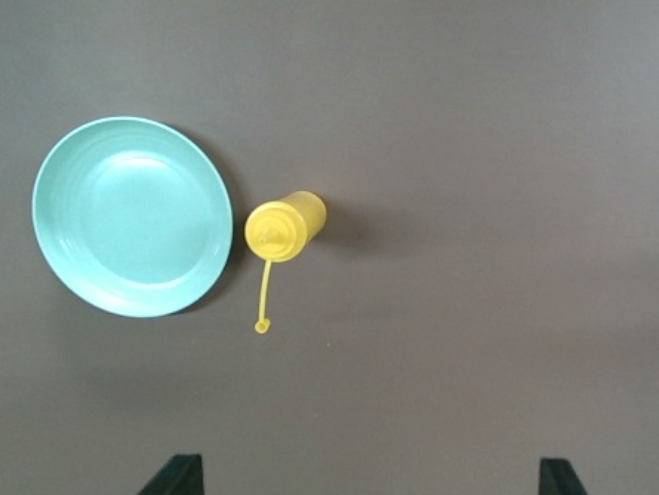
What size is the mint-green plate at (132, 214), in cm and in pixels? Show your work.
Physical span ≈ 19.9 cm
Edge pixels: (132, 117), (132, 316)
Span in the image = 316 - 117 = 199 px
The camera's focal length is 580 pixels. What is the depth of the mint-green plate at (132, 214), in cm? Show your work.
Depth = focal length * physical span / span in the image = 580 * 19.9 / 199 = 58.0 cm
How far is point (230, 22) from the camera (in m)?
0.550
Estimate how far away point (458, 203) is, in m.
0.581
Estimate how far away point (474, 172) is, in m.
0.575
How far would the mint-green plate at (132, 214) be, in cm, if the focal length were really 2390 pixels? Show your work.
Depth = focal length * physical span / span in the image = 2390 * 19.9 / 199 = 239.0 cm
